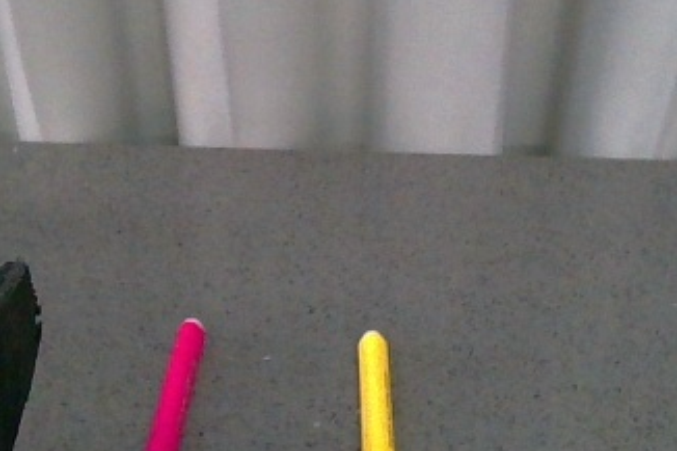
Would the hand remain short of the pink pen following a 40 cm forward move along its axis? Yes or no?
No.

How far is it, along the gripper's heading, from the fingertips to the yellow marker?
23.4 cm.

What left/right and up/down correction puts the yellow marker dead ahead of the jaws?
3.3 cm to the right, then 27.2 cm down.

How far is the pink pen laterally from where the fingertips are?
7.1 cm to the left.

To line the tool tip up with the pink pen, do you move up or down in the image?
Down.

